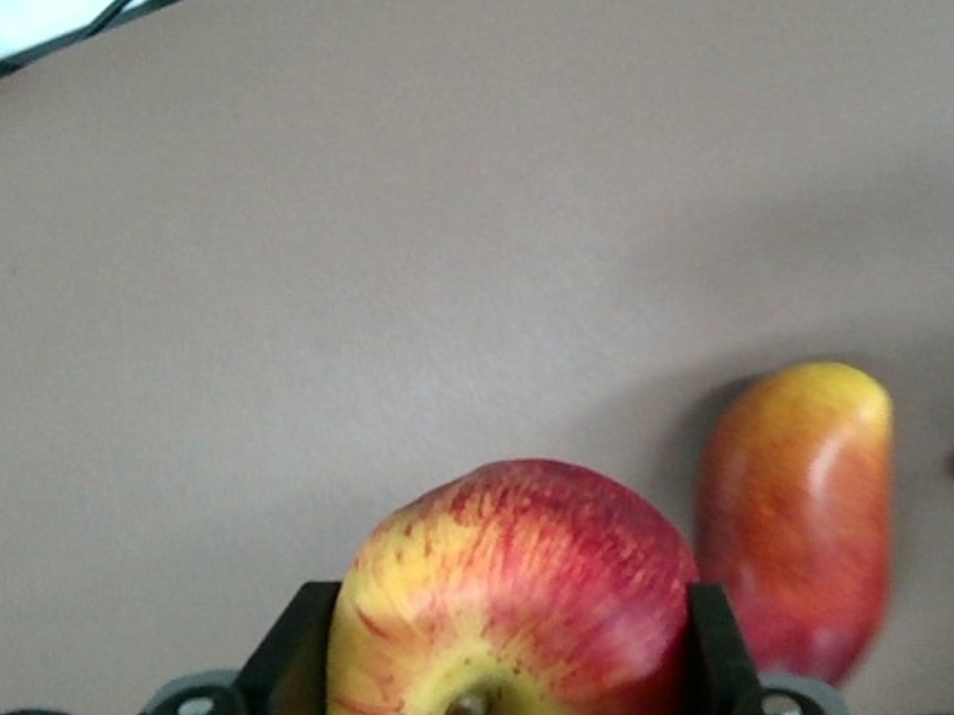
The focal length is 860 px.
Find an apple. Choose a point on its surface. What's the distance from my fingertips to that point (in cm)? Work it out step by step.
Where the fingertips would meet: at (511, 650), depth: about 16.4 cm
Apple: at (505, 649), depth: about 13.1 cm
Ahead = object depth - fingertip depth = 13.1 - 16.4 = -3.3 cm
Right of the fingertips: about 0.1 cm
Down from the fingertips: about -1.3 cm
Straight-line distance = sqrt(ahead^2 + right^2 + down^2) = sqrt((-3.3)^2 + 0.1^2 + (-1.3)^2) = 3.5 cm
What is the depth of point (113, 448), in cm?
35.9
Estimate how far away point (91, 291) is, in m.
0.360
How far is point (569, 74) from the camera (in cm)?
33.0
